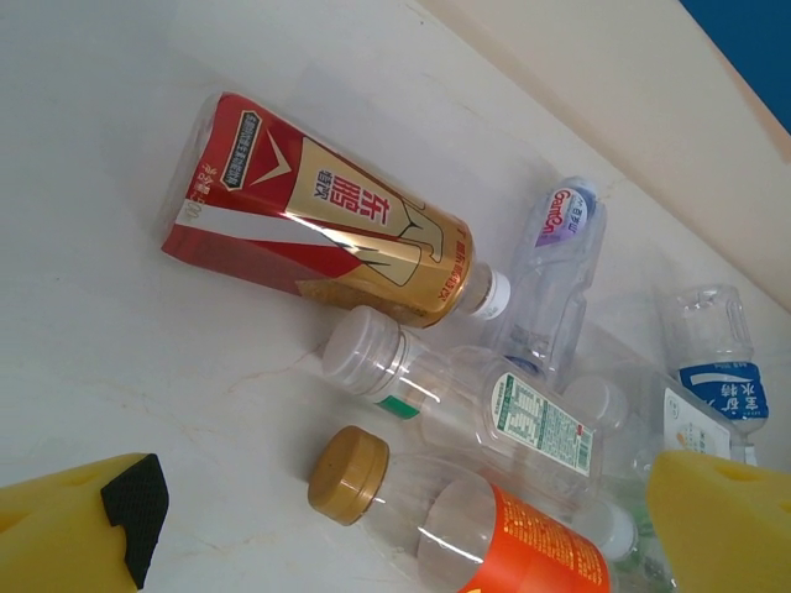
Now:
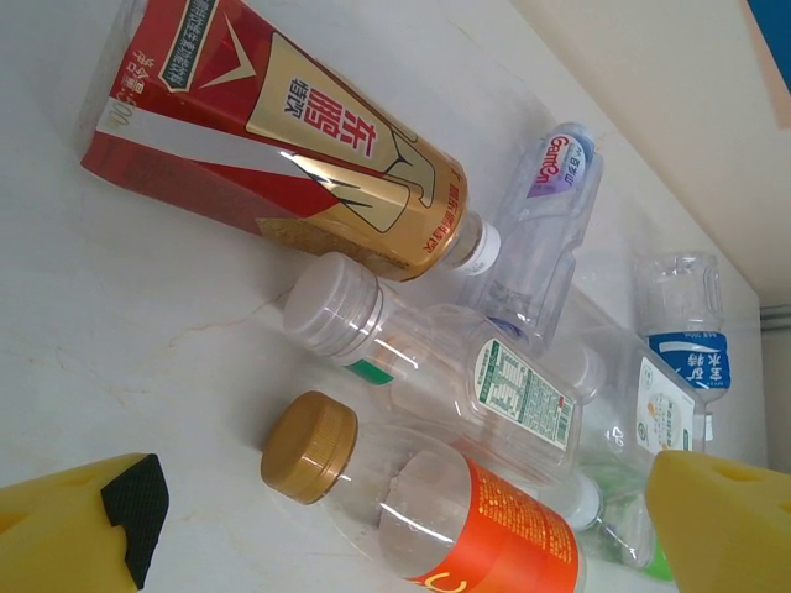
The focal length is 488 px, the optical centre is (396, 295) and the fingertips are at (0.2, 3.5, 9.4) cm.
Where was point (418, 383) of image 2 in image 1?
[442, 416]
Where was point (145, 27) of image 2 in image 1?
[210, 147]
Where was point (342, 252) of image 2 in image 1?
[369, 305]
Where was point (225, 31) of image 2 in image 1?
[267, 142]
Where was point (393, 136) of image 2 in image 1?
[404, 206]
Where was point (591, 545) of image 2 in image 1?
[638, 583]
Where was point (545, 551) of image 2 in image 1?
[573, 571]
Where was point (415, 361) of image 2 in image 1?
[437, 396]
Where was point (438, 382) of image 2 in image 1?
[459, 414]
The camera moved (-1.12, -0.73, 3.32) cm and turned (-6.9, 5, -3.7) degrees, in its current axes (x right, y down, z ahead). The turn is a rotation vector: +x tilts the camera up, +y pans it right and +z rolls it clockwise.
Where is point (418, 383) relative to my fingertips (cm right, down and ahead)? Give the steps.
Match in image 1: (442, 416)
Lens distortion: small
Without the rotation = (442, 416) rotated by (6.9, -5, 3.7) degrees = (393, 356)
Parallax in y = 356 - 383 = -27 px
Pixels from centre = 356 - 295 = 61 px
Depth = (focal length * move down - pixels from centre * move ahead) / parallax = (488 * (-0.73) - 61 * 3.32) / (-27) = (-356.24 - 202.52) / (-27) = -558.76 / (-27) = 20.7 cm
Right of the camera = (x - centre x) * depth / focal length = (418 - 396) * 20.7 / 488 = 0.9 cm
Down from the camera = (y - centre y) * depth / focal length = (383 - 295) * 20.7 / 488 = 3.7 cm
From the fingertips = (right, down, depth) - fingertips = (0.9, 3.7, 20.7) - (0.2, 3.5, 9.4) = (0.7, 0.2, 11.3) cm
Between the fingers? no
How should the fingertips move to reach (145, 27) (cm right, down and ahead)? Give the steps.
Match in image 1: (210, 147)
Lens distortion: small
Without the rotation = (210, 147) rotated by (6.9, -5, 3.7) degrees = (162, 58)
Parallax in y = 58 - 27 = 31 px
Pixels from centre = 58 - 295 = -237 px
Depth = (focal length * move down - pixels from centre * move ahead) / parallax = (488 * (-0.73) - (-237) * 3.32) / 31 = (-356.24 - (-786.84)) / 31 = 430.6 / 31 = 13.9 cm
Right of the camera ≈ -7.3 cm
Down from the camera ≈ -7.7 cm
From the fingertips = (right, down, depth) - fingertips = (-7.3, -7.7, 13.9) - (0.2, 3.5, 9.4) = (-7.5, -11.2, 4.5) cm
Between the fingers? no
